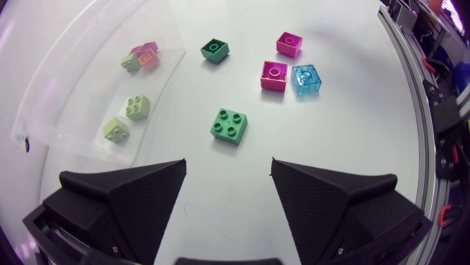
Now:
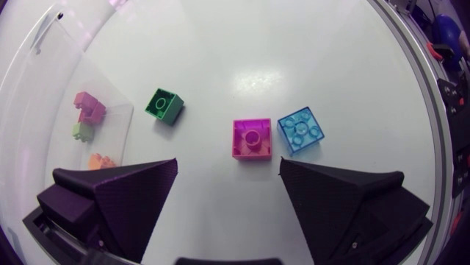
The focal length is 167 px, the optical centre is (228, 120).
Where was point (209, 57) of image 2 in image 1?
[251, 30]
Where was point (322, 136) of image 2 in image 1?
[320, 81]
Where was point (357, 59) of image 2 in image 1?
[356, 53]
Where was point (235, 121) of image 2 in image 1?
[265, 61]
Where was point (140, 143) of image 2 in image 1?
[187, 73]
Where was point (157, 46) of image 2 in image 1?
[210, 18]
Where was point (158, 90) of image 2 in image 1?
[213, 39]
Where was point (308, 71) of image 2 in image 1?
[318, 51]
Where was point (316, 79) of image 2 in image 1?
[322, 57]
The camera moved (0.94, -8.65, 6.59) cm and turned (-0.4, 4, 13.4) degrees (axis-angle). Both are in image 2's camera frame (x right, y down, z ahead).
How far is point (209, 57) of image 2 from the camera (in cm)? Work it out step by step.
Match in image 1: (251, 30)
Lens distortion: too large to triangulate
Estimated depth: about 20.8 cm
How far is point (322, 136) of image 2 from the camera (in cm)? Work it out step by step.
Match in image 1: (320, 81)
Lens distortion: too large to triangulate
Estimated depth: about 12.2 cm
